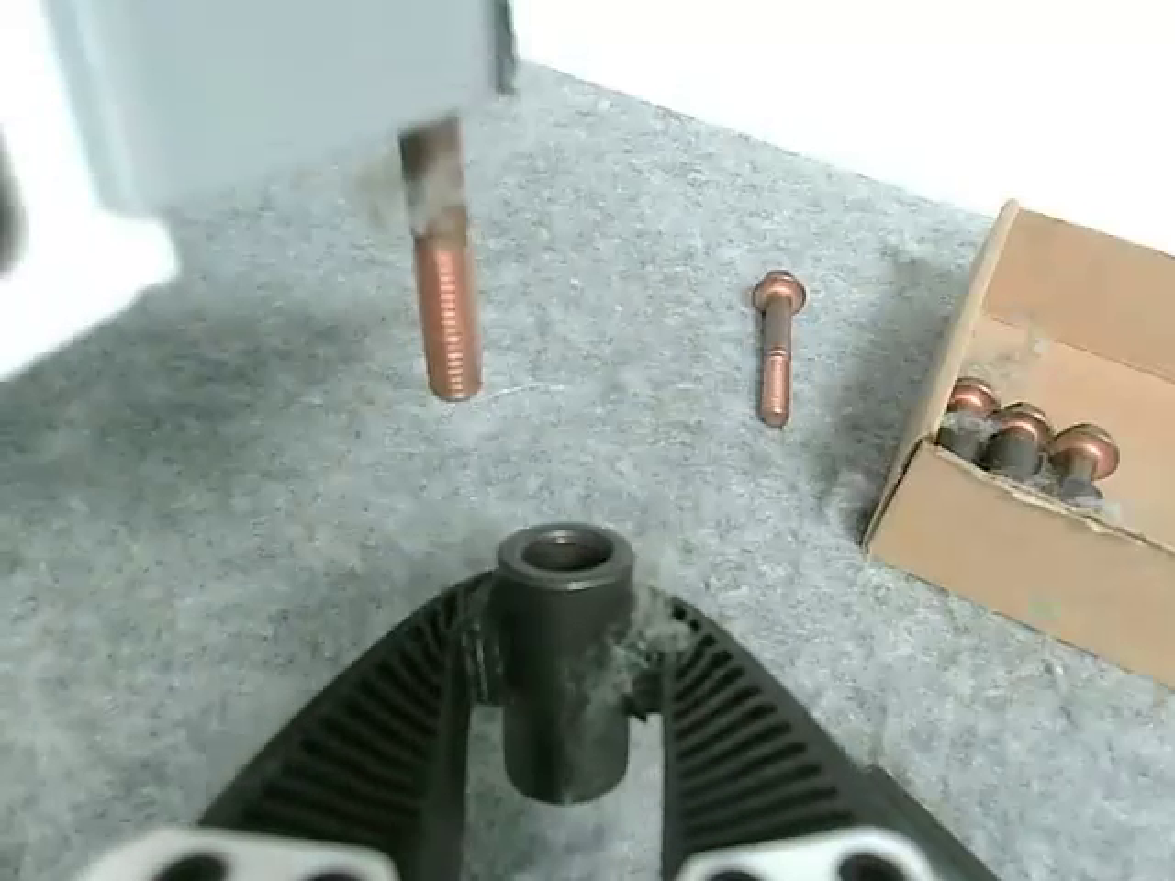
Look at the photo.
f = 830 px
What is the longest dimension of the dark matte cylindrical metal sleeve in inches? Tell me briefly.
It's about 1.5 in long.
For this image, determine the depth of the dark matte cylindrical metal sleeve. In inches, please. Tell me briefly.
Close to 4.1 in.
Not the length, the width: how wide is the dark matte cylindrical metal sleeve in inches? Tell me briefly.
Approximately 0.6 in.
